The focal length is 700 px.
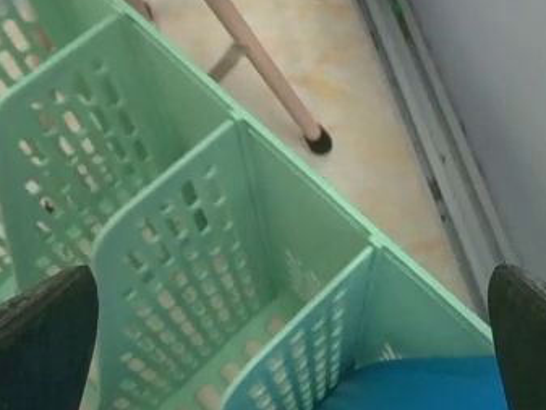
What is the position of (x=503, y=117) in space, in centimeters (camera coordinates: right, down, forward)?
(18.7, -7.1, 55.7)

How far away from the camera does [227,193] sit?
1.118 ft

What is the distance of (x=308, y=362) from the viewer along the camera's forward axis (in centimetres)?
31.8

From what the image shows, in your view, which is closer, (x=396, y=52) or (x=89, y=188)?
(x=89, y=188)

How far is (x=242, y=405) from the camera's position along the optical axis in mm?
289

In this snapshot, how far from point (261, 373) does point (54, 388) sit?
0.159 meters

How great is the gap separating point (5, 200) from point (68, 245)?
0.257 feet

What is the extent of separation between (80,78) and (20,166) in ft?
0.174

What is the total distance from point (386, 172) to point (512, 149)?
0.343 ft

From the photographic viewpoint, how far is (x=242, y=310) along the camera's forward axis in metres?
0.498

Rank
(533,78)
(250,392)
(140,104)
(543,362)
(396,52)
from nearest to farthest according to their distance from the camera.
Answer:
(543,362) < (250,392) < (140,104) < (533,78) < (396,52)

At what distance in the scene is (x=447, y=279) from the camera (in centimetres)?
54.4

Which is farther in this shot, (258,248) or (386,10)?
(386,10)

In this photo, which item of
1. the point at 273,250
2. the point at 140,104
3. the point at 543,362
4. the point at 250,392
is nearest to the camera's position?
the point at 543,362

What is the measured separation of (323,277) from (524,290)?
26.5 cm

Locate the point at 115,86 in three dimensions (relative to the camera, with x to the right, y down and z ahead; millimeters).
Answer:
(-79, -60, 359)

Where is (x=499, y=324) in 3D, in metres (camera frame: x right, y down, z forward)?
(0.046, 0.024, 0.140)

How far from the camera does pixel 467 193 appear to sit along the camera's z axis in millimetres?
613

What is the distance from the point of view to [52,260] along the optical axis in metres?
0.432

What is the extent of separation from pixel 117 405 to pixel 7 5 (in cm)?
24.9

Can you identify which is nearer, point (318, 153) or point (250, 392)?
point (250, 392)

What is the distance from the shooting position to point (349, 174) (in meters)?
0.586

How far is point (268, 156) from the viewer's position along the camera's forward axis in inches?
11.96
